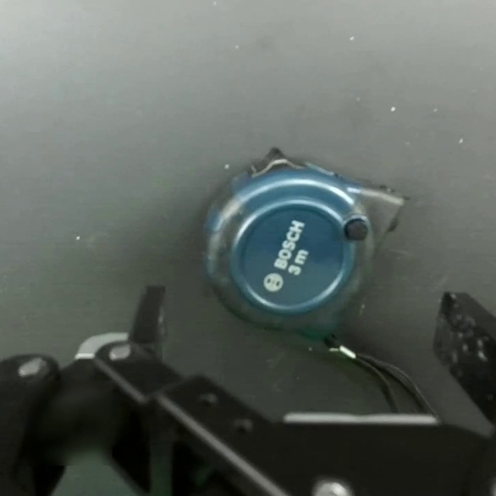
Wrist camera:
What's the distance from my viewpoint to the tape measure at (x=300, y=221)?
17.3 centimetres.
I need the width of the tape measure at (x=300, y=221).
6.1 centimetres.
